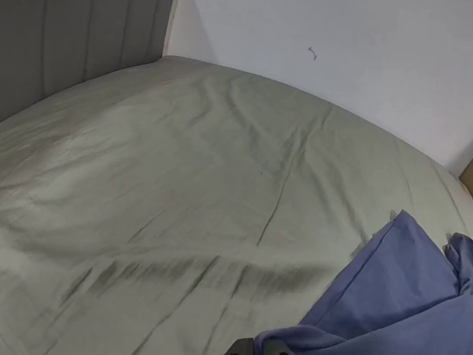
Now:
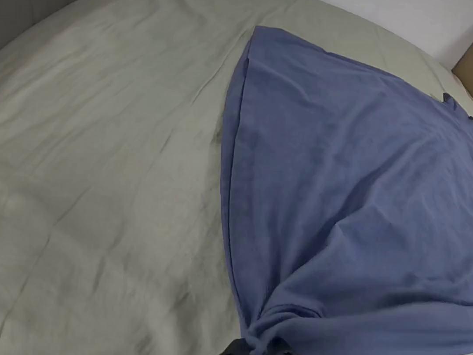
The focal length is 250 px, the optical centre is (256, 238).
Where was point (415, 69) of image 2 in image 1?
[432, 188]
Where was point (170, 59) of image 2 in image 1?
[230, 181]
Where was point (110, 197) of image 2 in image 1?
[184, 344]
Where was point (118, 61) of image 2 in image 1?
[177, 169]
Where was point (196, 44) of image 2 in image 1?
[252, 165]
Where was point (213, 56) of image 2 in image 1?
[270, 185]
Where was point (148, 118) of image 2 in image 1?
[217, 256]
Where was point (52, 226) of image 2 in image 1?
out of view
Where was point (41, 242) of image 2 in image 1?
out of view
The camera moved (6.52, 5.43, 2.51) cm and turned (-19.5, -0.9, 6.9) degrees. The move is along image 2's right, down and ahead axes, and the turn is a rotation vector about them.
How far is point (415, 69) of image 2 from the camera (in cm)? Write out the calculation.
In image 1: (432, 188)
Lens distortion: too large to triangulate
Depth ≈ 48.3 cm
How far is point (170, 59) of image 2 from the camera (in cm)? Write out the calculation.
In image 1: (230, 181)
Lens distortion: too large to triangulate
Depth ≈ 25.0 cm
